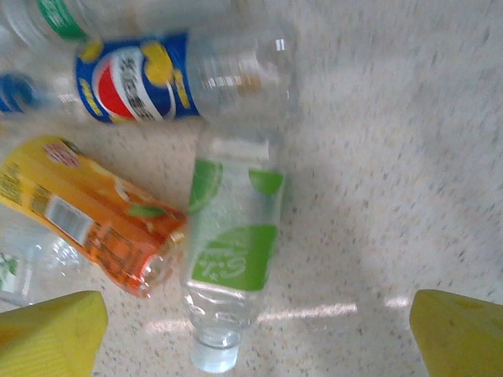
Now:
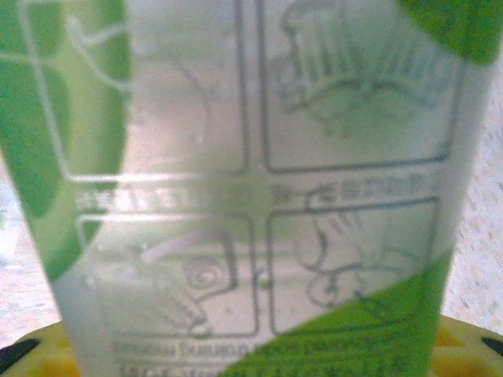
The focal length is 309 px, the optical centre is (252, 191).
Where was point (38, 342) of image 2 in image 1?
on the gripper
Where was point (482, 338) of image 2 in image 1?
on the gripper
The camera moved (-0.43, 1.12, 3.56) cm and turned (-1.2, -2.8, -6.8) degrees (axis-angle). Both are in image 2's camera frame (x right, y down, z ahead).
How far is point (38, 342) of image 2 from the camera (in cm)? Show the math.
Match in image 1: it moves with the camera, so can't triangulate
Depth ≈ 6.2 cm
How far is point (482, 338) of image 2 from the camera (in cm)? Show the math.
Match in image 1: it moves with the camera, so can't triangulate
Depth ≈ 6.2 cm
